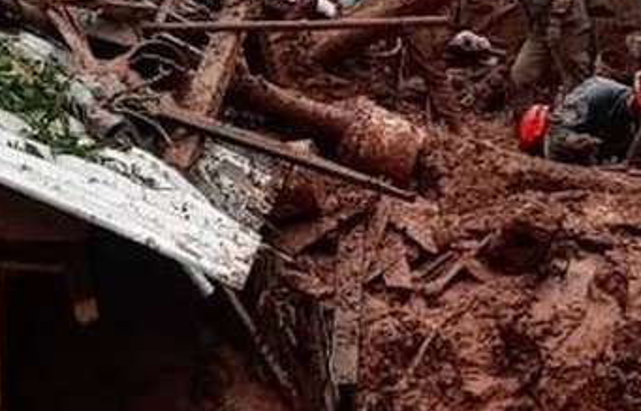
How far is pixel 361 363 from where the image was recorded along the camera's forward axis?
6571 millimetres

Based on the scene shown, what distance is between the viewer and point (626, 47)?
13648mm

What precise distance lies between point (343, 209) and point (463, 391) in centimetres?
134

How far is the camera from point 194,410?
20.5 feet

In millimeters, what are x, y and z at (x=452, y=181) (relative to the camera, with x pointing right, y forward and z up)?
(702, 8068, 132)

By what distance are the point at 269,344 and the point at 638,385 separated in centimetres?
153

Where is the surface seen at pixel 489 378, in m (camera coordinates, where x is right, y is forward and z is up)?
(0.72, 6.46, -0.73)

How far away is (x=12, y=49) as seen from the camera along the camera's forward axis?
5998 mm

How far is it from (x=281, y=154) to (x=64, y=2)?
1339 mm

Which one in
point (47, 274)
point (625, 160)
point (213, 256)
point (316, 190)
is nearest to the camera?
point (213, 256)

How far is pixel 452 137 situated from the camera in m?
8.79

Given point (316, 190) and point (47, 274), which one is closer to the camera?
point (47, 274)

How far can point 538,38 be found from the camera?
12056 millimetres

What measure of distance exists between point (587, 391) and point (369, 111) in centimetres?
227

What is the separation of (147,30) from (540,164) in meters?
2.41

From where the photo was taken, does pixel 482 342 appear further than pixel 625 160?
No

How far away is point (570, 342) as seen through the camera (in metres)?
6.48

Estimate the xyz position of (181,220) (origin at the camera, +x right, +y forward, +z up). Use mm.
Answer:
(-469, 5045, -51)

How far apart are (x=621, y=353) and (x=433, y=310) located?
868 mm

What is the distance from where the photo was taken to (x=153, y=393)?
20.6ft

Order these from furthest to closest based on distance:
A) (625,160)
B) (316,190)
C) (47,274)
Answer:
1. (625,160)
2. (316,190)
3. (47,274)

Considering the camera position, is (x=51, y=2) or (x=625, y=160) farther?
(x=625, y=160)

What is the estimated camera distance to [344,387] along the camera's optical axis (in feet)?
21.1
